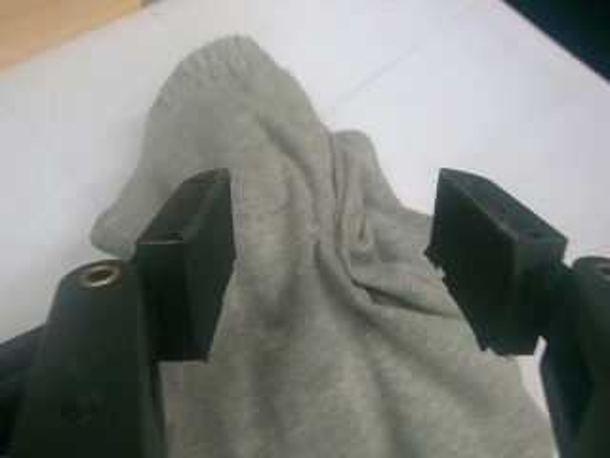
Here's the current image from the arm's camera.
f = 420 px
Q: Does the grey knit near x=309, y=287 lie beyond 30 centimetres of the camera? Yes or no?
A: no
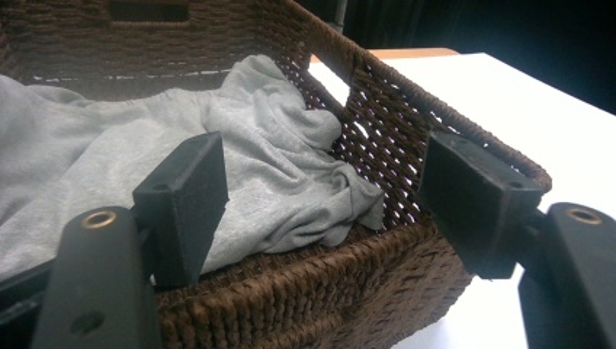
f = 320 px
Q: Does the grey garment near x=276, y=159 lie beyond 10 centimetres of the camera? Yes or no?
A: yes
